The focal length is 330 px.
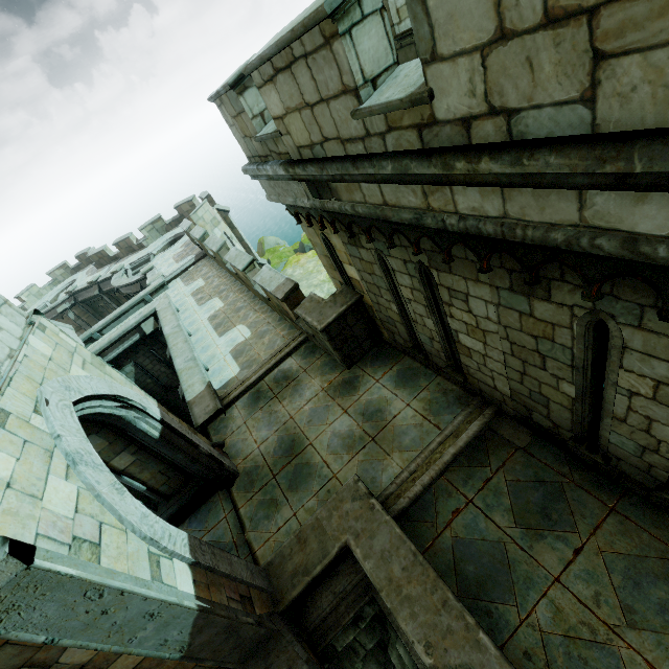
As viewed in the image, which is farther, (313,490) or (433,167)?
(313,490)

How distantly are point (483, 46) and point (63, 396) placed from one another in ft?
17.1

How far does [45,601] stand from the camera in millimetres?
2586

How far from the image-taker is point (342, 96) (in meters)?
3.35

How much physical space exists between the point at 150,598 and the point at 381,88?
5.27 metres

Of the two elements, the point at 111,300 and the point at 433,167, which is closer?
the point at 433,167

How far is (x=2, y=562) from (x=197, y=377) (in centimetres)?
826

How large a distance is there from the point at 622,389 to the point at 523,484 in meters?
2.39

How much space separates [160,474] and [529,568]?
6.41 metres

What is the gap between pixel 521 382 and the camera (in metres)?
4.75

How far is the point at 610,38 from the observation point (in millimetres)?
1615

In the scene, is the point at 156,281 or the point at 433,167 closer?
the point at 433,167

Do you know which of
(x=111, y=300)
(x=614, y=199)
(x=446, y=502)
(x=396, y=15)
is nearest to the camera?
(x=614, y=199)

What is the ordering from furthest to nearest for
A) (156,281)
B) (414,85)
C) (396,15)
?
(156,281) → (396,15) → (414,85)

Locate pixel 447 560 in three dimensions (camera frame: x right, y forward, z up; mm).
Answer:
(1625, 4793, -3243)

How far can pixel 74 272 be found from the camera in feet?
120

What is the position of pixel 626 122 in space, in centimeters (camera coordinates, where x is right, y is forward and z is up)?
(156, 178, 113)

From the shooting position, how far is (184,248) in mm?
23406

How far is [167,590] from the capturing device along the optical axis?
10.9 feet

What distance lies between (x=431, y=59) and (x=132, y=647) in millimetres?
5697

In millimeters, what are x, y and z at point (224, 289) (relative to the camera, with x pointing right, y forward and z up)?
(-5270, 15984, 2173)

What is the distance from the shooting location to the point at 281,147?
205 inches

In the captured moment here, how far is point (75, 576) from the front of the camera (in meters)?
2.62
